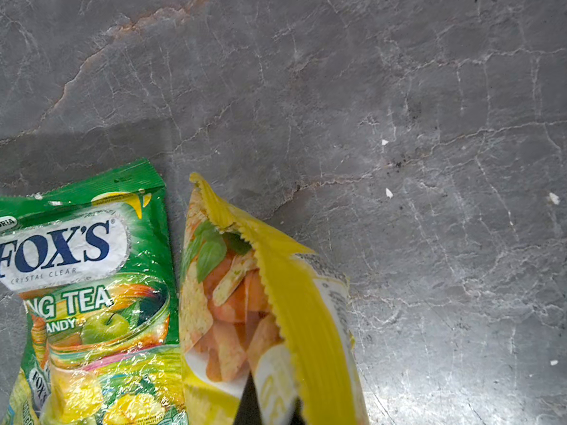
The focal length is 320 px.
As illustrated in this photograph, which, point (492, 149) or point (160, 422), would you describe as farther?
point (160, 422)

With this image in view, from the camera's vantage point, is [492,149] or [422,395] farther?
[422,395]

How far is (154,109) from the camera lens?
18.7 centimetres

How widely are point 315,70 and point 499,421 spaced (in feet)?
0.629

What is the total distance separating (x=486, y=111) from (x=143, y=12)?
190mm

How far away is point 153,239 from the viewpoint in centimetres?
18.3

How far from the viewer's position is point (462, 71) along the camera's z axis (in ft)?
0.501

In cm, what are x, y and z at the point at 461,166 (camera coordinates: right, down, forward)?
(8.6, -2.1, 15.8)

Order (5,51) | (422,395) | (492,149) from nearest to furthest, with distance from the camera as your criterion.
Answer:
(492,149) < (422,395) < (5,51)

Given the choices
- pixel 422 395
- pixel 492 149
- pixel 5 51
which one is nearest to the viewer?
pixel 492 149

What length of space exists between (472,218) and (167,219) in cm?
16.7

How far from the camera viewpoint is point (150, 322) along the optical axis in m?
0.179

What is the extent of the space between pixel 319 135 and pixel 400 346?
0.372ft

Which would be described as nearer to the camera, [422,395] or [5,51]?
[422,395]

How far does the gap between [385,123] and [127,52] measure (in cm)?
15.4

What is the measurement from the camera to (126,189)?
18.1 centimetres

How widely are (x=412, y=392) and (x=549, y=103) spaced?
5.85 inches

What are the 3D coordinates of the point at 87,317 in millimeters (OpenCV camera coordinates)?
(-110, 54, 178)

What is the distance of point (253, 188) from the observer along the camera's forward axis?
181mm

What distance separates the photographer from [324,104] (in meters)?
0.167

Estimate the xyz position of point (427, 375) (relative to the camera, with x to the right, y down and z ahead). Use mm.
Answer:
(75, 79, 175)

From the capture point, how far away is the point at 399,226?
0.167 m

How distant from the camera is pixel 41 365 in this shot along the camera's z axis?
7.30 inches
